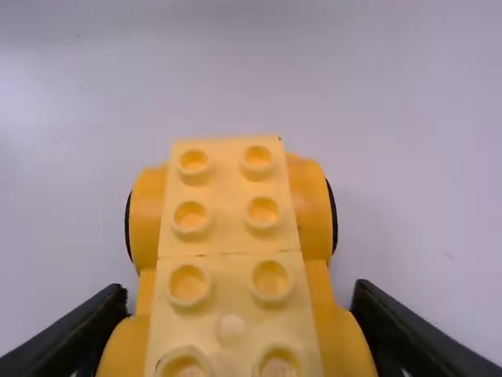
The lateral move that lines the hand up with the pale yellow block at (228, 310) is 0.1 inches to the left.
